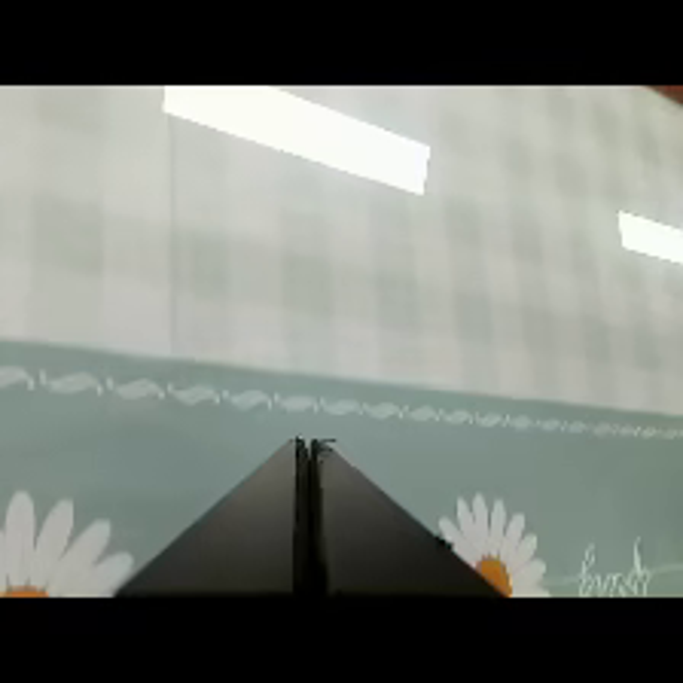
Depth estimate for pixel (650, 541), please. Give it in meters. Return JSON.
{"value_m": 0.610}
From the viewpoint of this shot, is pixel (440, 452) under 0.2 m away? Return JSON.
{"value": false}
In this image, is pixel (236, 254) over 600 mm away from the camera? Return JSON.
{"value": false}
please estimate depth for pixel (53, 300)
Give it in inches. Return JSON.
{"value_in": 14.8}
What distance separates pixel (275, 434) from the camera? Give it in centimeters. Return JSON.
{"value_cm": 43.5}
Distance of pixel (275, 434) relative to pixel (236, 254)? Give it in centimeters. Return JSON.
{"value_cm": 11.2}
